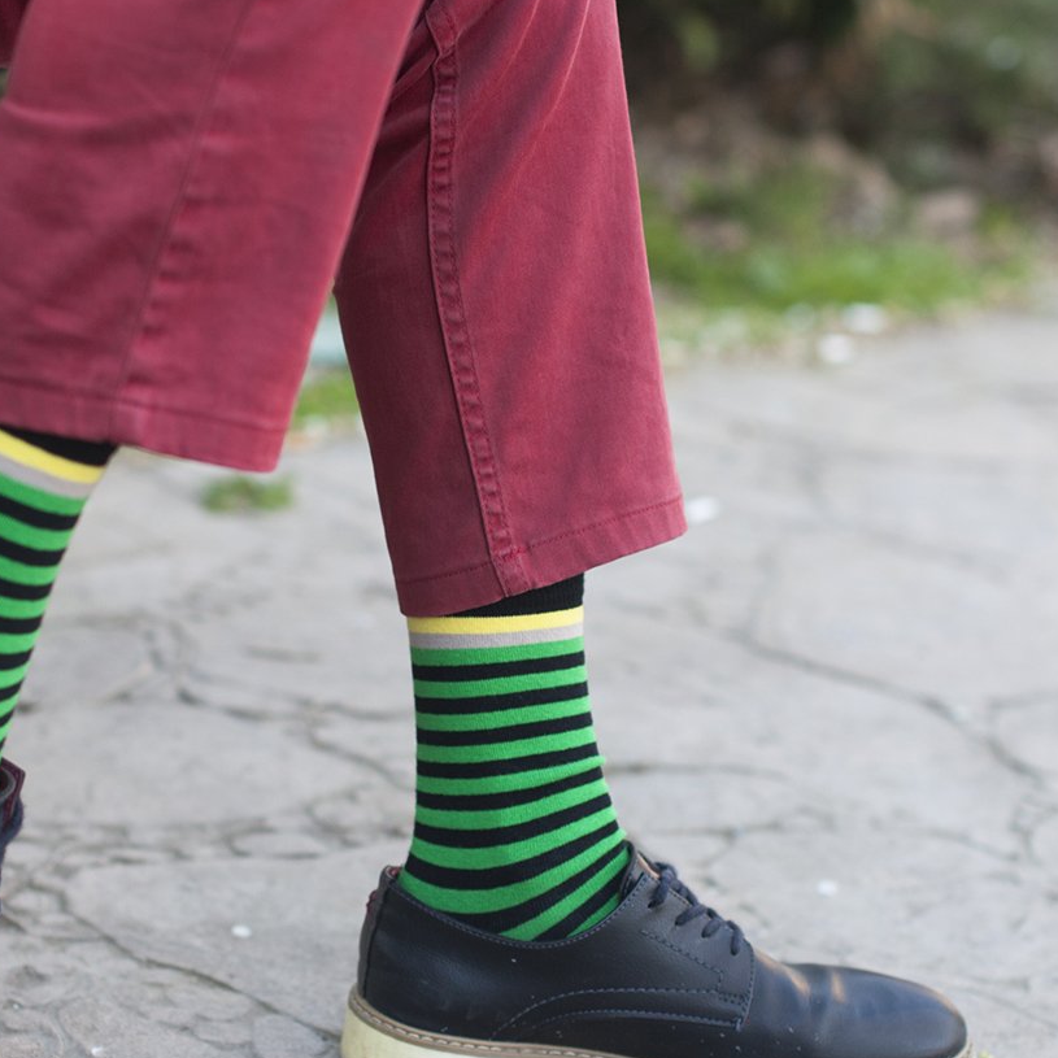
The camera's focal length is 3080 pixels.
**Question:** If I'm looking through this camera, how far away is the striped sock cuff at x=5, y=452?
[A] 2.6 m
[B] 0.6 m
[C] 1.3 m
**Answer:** [C]

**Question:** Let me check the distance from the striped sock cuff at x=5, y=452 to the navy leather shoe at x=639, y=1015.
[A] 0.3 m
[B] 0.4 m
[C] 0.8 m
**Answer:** [B]

